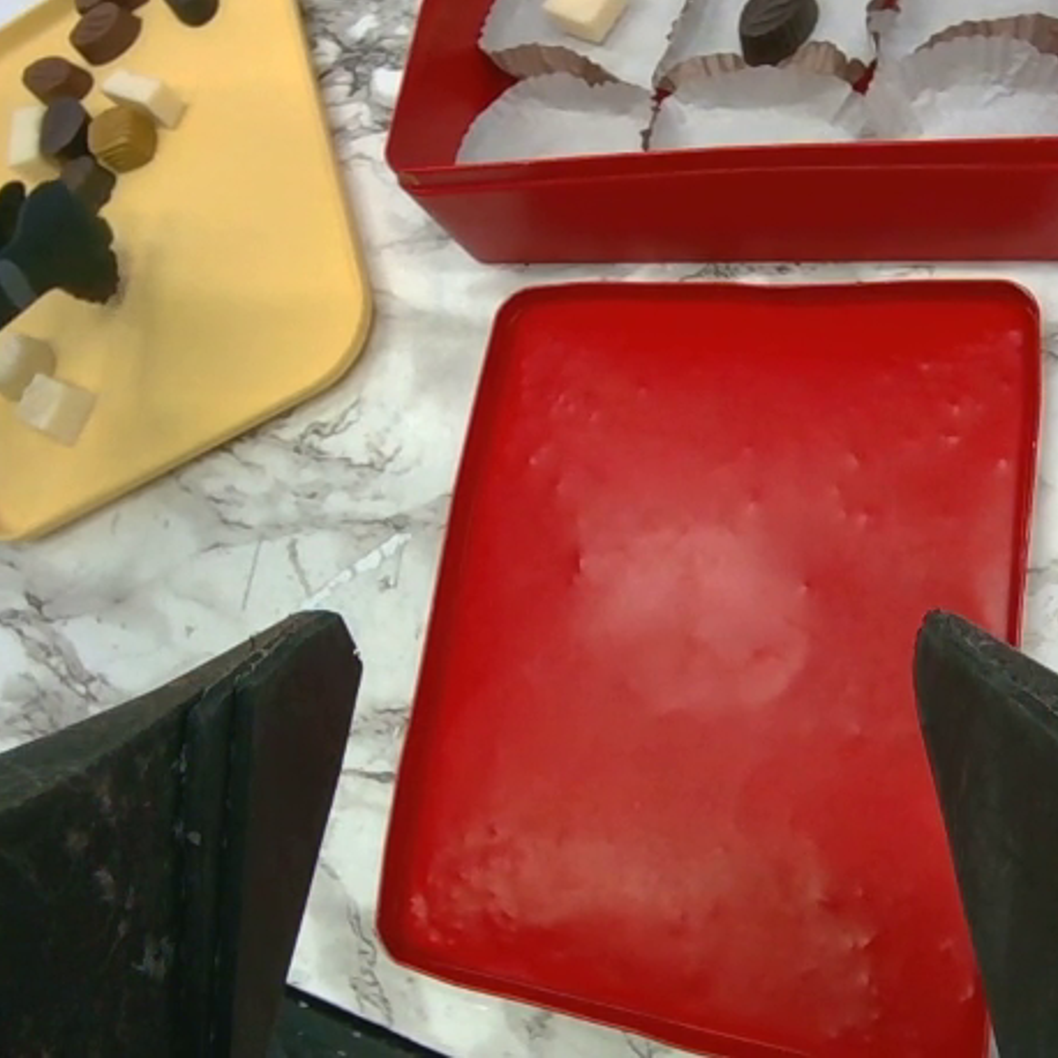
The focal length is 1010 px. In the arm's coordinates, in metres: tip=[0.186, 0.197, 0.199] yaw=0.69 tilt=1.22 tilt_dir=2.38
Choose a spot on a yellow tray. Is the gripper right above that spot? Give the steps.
Yellow tray: pixel (227, 340)
Spot straight below the gripper: (844, 749)
Offset right in the image: about -0.259 m
Offset up in the image: about 0.187 m
Image right, in the arm's axes = (cos(yaw), sin(yaw)) = (cos(0.69), sin(0.69)) = (0.771, 0.637)
Image up, in the arm's axes = (-sin(yaw), cos(yaw)) = (-0.637, 0.771)
Move = offset right * image right + offset up * image up = -0.259 * (0.771, 0.637) + 0.187 * (-0.637, 0.771) = (-0.319, -0.021) m
Goal = tip + move = (0.186, 0.197) + (-0.319, -0.021) = (-0.133, 0.176) m
Distance to move = sqrt((-0.319)^2 + (-0.021)^2) = 0.320 m
Lined up (within 0.02 m)? 0.320 >= 0.02, so no
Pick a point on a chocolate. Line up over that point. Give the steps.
Chocolate: pixel (777, 17)
Spot straight below the gripper: (844, 749)
Offset right in the image: about -0.001 m
Offset up in the image: about 0.267 m
Image right, in the arm's axes = (cos(yaw), sin(yaw)) = (cos(0.69), sin(0.69)) = (0.771, 0.637)
Image up, in the arm's axes = (-sin(yaw), cos(yaw)) = (-0.637, 0.771)
Move = offset right * image right + offset up * image up = -0.001 * (0.771, 0.637) + 0.267 * (-0.637, 0.771) = (-0.171, 0.205) m
Goal = tip + move = (0.186, 0.197) + (-0.171, 0.205) = (0.015, 0.402) m
Distance to move = sqrt((-0.171)^2 + 0.205^2) = 0.267 m
Lined up to begin with (within 0.02 m)? 0.267 >= 0.02, so no
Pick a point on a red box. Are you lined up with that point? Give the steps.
Red box: pixel (872, 202)
Spot straight below the gripper: (844, 749)
Offset right in the image: about 0.028 m
Offset up in the image: about 0.165 m
Image right, in the arm's axes = (cos(yaw), sin(yaw)) = (cos(0.69), sin(0.69)) = (0.771, 0.637)
Image up, in the arm's axes = (-sin(yaw), cos(yaw)) = (-0.637, 0.771)
Move = offset right * image right + offset up * image up = 0.028 * (0.771, 0.637) + 0.165 * (-0.637, 0.771) = (-0.084, 0.145) m
Goal = tip + move = (0.186, 0.197) + (-0.084, 0.145) = (0.102, 0.342) m
Distance to move = sqrt((-0.084)^2 + 0.145^2) = 0.168 m
Lined up (within 0.02 m)? 0.168 >= 0.02, so no
